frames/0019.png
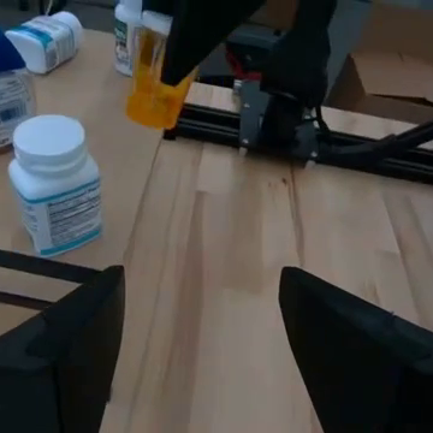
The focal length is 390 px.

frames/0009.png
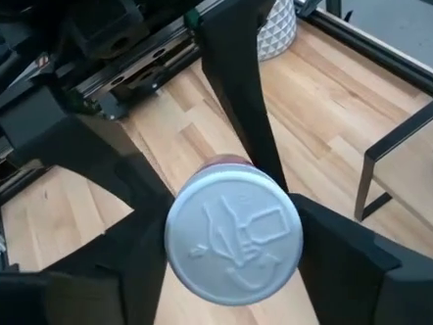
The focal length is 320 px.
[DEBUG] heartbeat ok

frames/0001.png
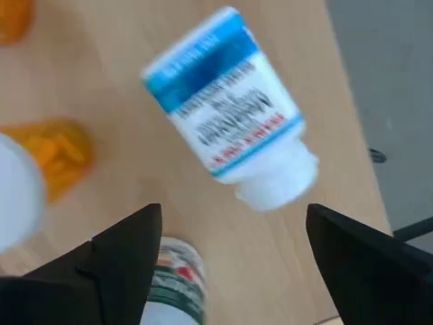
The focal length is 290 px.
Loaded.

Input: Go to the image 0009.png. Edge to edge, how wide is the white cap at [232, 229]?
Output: From the image, the width of the white cap at [232, 229] is estimated at 1.5 in.
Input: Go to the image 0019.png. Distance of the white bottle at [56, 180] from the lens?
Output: The white bottle at [56, 180] lies at roughly 8.6 in from the camera.
